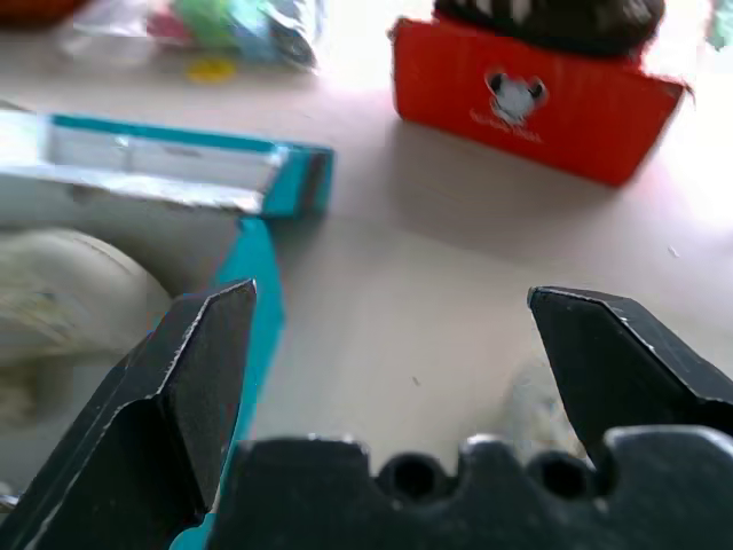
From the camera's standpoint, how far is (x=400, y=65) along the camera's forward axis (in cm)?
29.7

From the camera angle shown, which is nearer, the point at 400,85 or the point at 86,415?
the point at 86,415

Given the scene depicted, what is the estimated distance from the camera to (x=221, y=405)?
75mm

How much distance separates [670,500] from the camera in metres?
0.049

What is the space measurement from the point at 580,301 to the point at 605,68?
22.5 cm

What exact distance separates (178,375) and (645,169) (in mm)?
334

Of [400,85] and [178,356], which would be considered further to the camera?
[400,85]

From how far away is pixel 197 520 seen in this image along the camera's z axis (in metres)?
0.068

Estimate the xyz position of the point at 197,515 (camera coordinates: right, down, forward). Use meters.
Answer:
(-0.025, 0.036, 0.068)

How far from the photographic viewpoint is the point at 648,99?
24.6 cm

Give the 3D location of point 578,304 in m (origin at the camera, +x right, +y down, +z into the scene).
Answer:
(0.040, 0.005, 0.082)

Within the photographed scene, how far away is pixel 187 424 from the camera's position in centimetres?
6.2

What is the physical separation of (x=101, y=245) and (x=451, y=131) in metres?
0.225

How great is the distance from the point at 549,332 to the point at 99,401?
83 millimetres

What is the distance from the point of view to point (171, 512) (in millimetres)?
63

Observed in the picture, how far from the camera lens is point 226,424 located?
0.077m

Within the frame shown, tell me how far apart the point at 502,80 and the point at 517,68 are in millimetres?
11

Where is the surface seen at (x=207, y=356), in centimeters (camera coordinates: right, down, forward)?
(-2.4, 1.3, 7.1)

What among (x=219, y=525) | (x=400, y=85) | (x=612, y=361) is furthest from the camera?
(x=400, y=85)

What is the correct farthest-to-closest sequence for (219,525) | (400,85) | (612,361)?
(400,85) > (612,361) > (219,525)

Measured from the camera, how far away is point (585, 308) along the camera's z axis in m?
0.080

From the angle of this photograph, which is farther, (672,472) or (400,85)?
(400,85)

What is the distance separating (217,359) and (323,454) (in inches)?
1.13
